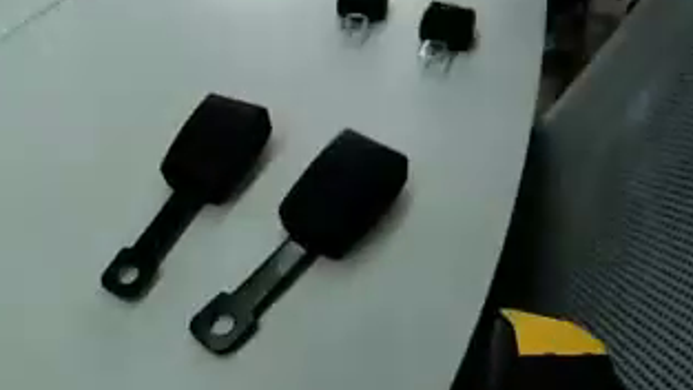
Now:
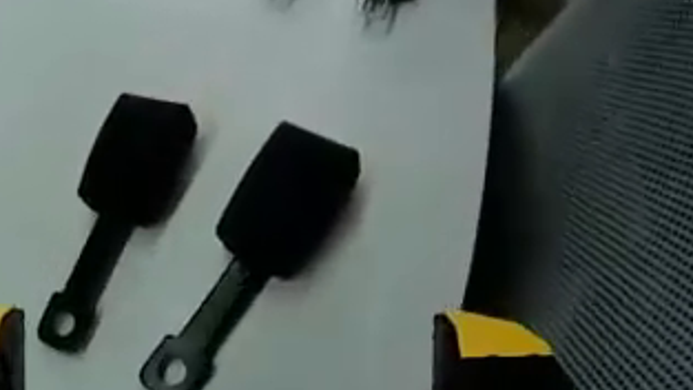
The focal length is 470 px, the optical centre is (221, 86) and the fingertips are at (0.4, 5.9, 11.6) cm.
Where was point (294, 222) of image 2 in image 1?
[346, 212]
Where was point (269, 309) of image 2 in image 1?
[315, 282]
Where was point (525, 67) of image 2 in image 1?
[562, 105]
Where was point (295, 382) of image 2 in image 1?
[332, 346]
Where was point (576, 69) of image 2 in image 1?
[602, 103]
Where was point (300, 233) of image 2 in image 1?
[350, 222]
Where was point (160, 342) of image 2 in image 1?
[213, 298]
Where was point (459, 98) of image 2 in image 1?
[500, 130]
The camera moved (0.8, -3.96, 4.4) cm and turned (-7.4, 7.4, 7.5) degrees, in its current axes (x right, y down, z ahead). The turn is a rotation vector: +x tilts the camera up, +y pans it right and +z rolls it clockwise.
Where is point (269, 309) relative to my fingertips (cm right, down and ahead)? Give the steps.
Match in image 1: (315, 282)
Lens distortion: significant, but it mostly cancels in the depth
Without the rotation = (315, 282) rotated by (7.4, -7.4, -7.5) degrees = (270, 202)
Shift in y = 202 - 309 = -107 px
Pixels from centre = 202 - 86 = 116 px
Depth = (focal length * move down - pixels from centre * move ahead) / shift = (470 * (-3.96) - 116 * 4.4) / (-107) = (-1861.2 - 510.4) / (-107) = -2371.6 / (-107) = 22.2 cm
Right of the camera ≈ 2.4 cm
Down from the camera ≈ 11.5 cm
Offset = (right, down, depth) - fingertips = (2.4, 11.5, 22.2) - (0.4, 5.9, 11.6) = (2.0, 5.6, 10.6) cm
Between the fingers? no
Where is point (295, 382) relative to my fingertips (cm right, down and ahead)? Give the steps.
Match in image 1: (332, 346)
Lens distortion: too large to triangulate
Estimated depth ≈ 18.6 cm
Right of the camera ≈ 3.4 cm
Down from the camera ≈ 13.7 cm
Offset = (right, down, depth) - fingertips = (3.4, 13.7, 18.6) - (0.4, 5.9, 11.6) = (3.0, 7.8, 7.0) cm
Between the fingers? no
